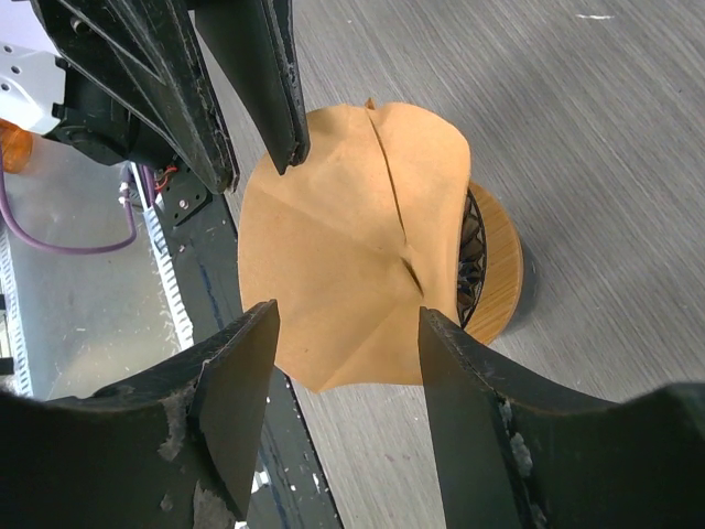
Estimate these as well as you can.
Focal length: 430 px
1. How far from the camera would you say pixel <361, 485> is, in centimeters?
37.1 centimeters.
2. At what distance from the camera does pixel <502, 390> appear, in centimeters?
Close to 7.7 centimeters.
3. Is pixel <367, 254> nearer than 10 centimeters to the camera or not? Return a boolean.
false
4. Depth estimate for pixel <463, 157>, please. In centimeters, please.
Close to 14.0 centimeters.
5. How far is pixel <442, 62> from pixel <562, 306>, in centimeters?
Around 22.7 centimeters, point to point.
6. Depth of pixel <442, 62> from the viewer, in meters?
0.372 meters.
